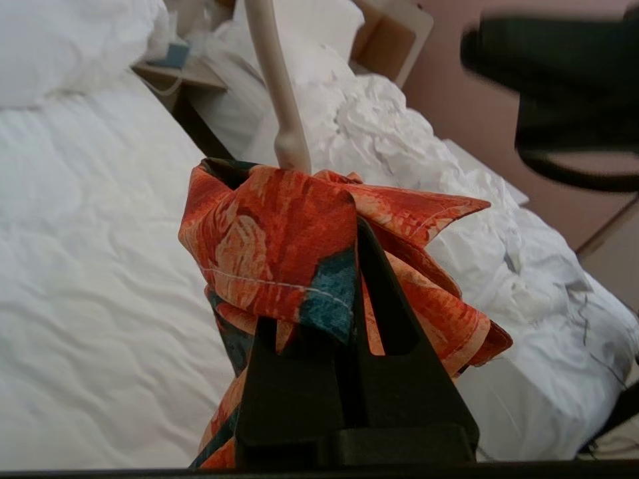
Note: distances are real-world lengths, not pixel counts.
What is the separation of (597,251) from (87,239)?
2600 mm

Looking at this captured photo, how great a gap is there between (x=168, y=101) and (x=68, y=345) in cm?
136.6

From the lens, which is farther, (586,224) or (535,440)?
(586,224)

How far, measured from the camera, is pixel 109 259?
0.566 metres

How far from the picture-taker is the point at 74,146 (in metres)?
0.728

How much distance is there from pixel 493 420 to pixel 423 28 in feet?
7.085

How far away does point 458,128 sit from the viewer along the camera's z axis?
259.4cm

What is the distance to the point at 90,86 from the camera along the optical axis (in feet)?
2.895

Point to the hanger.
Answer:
(279, 100)

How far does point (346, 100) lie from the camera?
1.574 meters

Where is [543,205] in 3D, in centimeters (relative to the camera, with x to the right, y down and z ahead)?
(119.7, -18.2, 243.0)

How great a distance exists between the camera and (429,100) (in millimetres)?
2661

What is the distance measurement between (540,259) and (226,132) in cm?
114.4

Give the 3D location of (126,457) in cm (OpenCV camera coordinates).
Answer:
(-18.7, 21.1, 39.8)

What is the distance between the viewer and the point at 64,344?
44.0cm

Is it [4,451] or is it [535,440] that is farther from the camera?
[535,440]

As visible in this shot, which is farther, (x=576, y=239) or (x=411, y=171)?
(x=576, y=239)

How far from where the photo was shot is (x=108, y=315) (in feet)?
1.625
